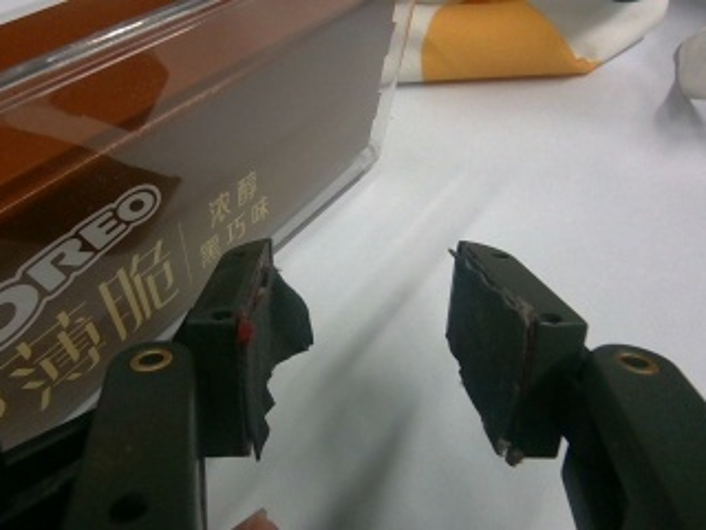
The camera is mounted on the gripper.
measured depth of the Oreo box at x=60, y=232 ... 7.4 cm.
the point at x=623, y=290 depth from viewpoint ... 15.6 cm.
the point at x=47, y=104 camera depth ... 6.6 cm.
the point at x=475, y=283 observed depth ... 8.9 cm.
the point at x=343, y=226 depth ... 15.6 cm.
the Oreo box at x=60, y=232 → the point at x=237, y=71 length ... 4.5 cm.
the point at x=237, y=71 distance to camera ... 9.3 cm.
